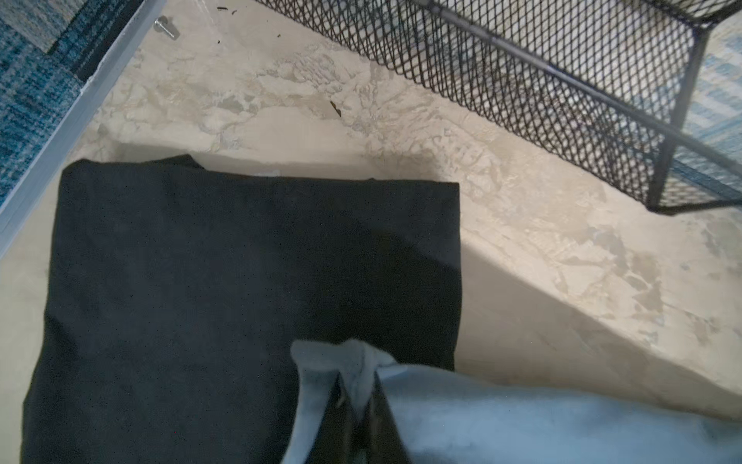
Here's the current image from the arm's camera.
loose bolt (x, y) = (166, 28)
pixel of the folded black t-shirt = (201, 281)
